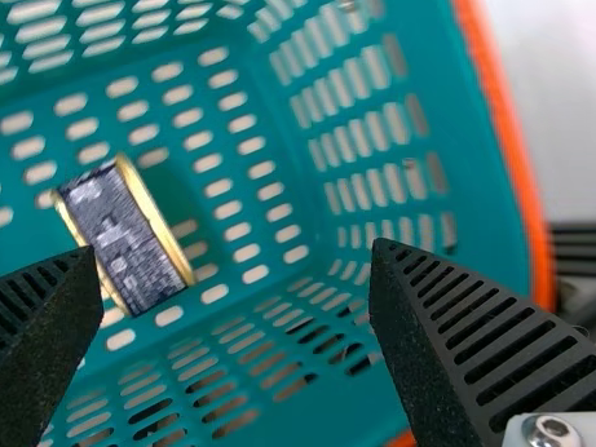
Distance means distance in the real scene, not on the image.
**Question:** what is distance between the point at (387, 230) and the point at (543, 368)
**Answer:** 0.256 m

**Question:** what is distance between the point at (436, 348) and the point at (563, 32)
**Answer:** 0.347 m

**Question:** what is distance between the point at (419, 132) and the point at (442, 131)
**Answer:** 0.016 m

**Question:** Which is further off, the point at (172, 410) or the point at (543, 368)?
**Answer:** the point at (172, 410)

